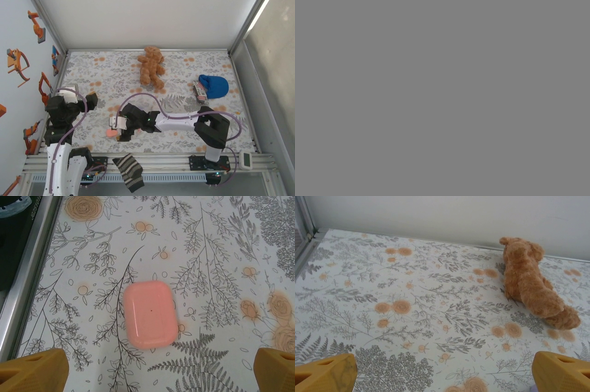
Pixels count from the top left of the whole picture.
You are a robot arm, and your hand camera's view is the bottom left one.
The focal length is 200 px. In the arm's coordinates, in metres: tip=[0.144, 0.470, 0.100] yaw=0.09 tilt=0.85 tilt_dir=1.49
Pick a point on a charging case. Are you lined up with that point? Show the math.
Charging case: at (150, 313)
Where the gripper would land if lowered vertically: (143, 361)
Error right in the picture ≈ 0.002 m
Error up in the picture ≈ 0.038 m
Picture right, in the arm's axes = (cos(yaw), sin(yaw)) = (cos(0.09), sin(0.09)) = (0.996, 0.090)
Picture up, in the arm's axes = (-sin(yaw), cos(yaw)) = (-0.090, 0.996)
Move = error right × picture right + error up × picture up = 0.002 × (0.996, 0.090) + 0.038 × (-0.090, 0.996) = (-0.001, 0.038) m
Goal = tip + move = (0.144, 0.470) + (-0.001, 0.038) = (0.143, 0.508) m
Length of the move = √((-0.001)² + 0.038²) = 0.038 m
Lined up (within 0.02 m)? 0.038 ≥ 0.02, so no
